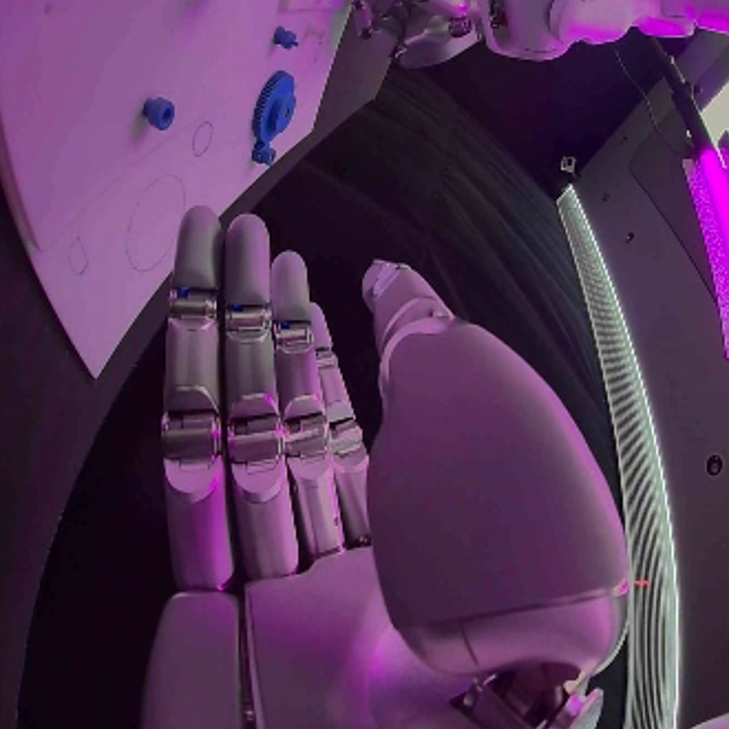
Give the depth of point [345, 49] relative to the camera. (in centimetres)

approx. 34.6 centimetres

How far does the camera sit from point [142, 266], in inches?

approx. 7.6 inches

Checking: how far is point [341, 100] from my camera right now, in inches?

approx. 18.1 inches

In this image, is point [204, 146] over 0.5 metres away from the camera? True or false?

false

